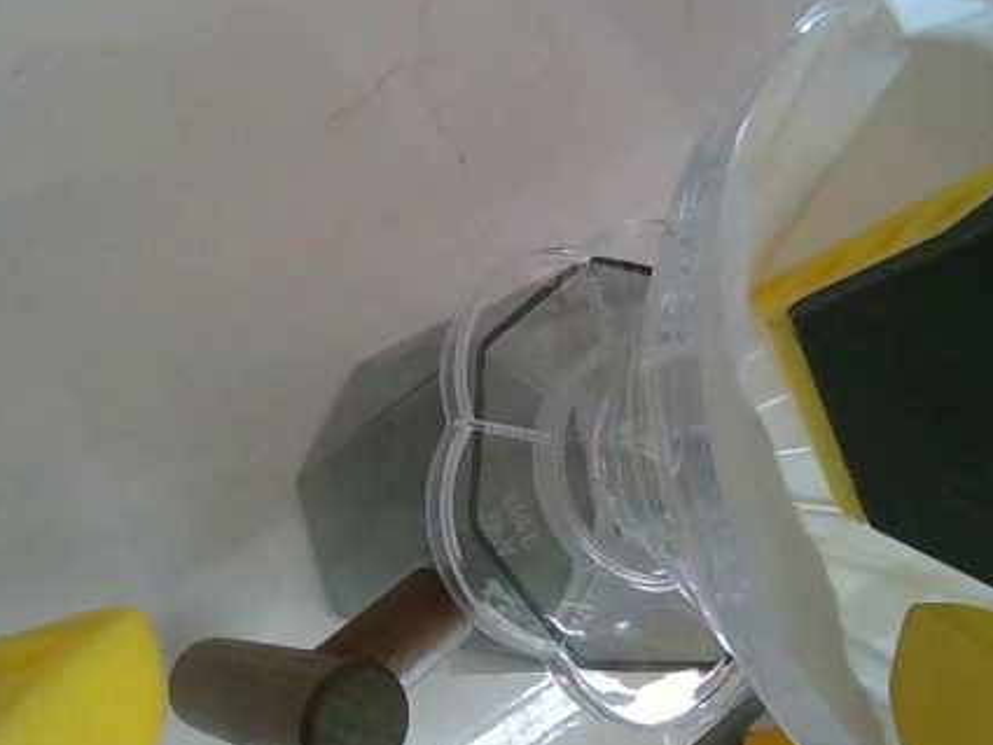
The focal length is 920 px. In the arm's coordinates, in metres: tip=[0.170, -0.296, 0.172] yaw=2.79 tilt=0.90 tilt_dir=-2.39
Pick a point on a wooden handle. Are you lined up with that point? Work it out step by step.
Wooden handle: pixel (321, 711)
Going straight down, the gripper lands at: (312, 645)
Offset right in the picture ≈ -0.001 m
Offset up in the picture ≈ -0.009 m
Picture right, in the arm's axes = (cos(yaw), sin(yaw)) = (cos(2.79), sin(2.79)) = (-0.939, 0.344)
Picture up, in the arm's axes = (-sin(yaw), cos(yaw)) = (-0.344, -0.939)
Move = offset right · picture right + offset up · picture up = -0.001 · (-0.939, 0.344) + (-0.009) · (-0.344, -0.939) = (0.004, 0.008) m
New position = tip + move = (0.170, -0.296) + (0.004, 0.008) = (0.174, -0.288) m
Length of the move = √(0.004² + 0.008²) = 0.009 m
Lined up (within 0.02 m)? 0.009 < 0.02, so yes
